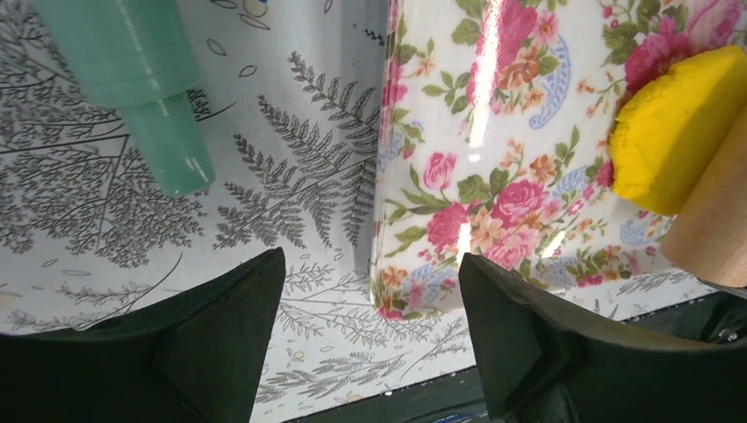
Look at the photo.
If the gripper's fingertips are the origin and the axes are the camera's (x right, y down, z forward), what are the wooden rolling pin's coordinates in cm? (16.5, -0.3, 3.6)
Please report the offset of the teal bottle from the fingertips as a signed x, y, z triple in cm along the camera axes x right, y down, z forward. (-6.4, -6.4, -5.3)
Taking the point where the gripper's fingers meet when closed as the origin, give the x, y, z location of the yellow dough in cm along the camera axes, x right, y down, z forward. (14.9, -6.7, 3.2)
